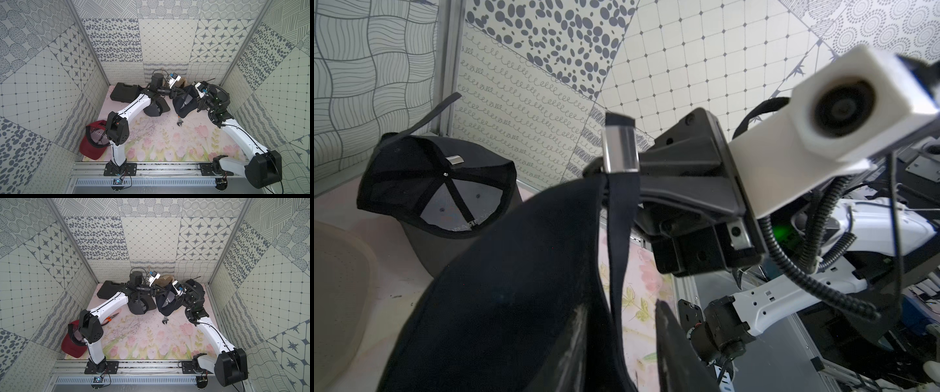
The image puts the strap located at (620,238) at a depth of 9.3 centimeters.
The spot at (666,314) has a depth from the camera of 8.4 centimeters.
The camera is separated from the spot at (376,22) by 35.4 centimeters.
From the viewpoint of this photo, the spot at (641,15) is 45.1 centimeters away.
In this image, the depth of the spot at (395,54) is roughly 40.6 centimeters.
The spot at (734,60) has a depth from the camera of 47.8 centimeters.
Looking through the camera, the spot at (652,55) is about 48.5 centimeters away.
The estimated depth of the spot at (369,61) from the camera is 36.9 centimeters.
